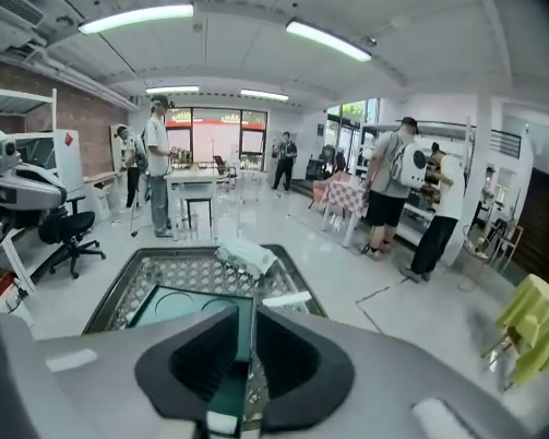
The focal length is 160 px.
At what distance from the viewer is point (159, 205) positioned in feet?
5.43

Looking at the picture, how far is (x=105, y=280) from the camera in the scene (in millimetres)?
967

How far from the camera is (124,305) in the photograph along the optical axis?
30.9 cm

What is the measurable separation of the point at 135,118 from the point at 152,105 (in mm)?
3486

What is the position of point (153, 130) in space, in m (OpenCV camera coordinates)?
(-1.227, -0.955, 1.312)

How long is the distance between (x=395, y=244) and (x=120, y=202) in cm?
507.4

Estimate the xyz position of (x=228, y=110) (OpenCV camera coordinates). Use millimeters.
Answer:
(-1261, -3240, 4237)

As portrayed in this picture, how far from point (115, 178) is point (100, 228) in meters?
1.36

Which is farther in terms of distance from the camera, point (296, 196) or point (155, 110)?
point (296, 196)

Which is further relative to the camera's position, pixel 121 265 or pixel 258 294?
pixel 121 265

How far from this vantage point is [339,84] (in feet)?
10.07

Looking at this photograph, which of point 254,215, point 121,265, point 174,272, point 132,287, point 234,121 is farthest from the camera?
point 234,121

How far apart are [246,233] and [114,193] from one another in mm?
2730

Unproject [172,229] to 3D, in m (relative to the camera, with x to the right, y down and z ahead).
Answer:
(-1.261, 0.127, 1.803)

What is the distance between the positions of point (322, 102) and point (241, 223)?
160.10 inches

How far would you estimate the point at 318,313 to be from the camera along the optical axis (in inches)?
15.97

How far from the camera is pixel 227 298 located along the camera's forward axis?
1.097 feet

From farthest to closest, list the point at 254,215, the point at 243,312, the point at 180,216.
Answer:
the point at 254,215 > the point at 180,216 > the point at 243,312

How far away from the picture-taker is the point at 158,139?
4.514 feet

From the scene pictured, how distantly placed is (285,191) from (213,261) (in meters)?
4.32

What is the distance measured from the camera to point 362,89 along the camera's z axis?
2.94 meters

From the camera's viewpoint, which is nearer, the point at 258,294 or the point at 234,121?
the point at 258,294

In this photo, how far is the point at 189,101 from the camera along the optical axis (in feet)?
12.01
